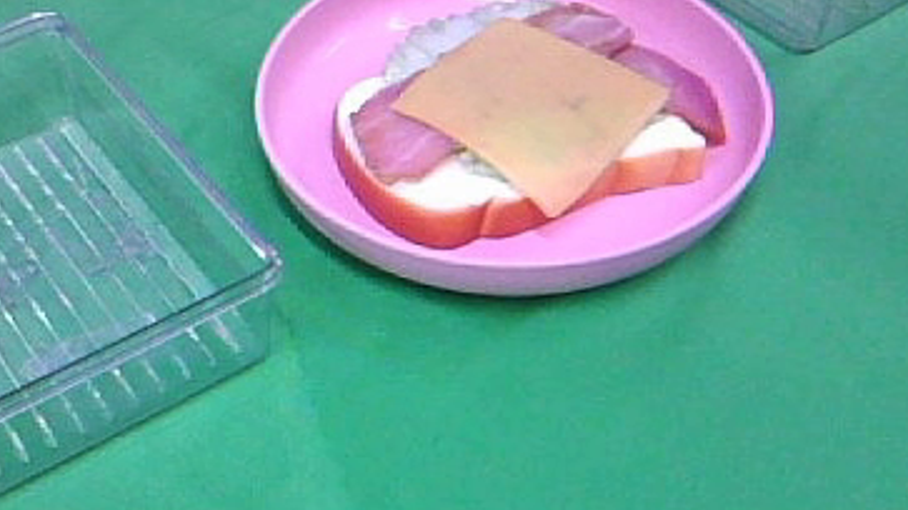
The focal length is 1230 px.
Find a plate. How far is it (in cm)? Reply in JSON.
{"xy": [341, 36], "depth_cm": 56.5}
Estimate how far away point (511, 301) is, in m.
0.479
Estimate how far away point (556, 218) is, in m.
0.502
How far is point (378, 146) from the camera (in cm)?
50.3
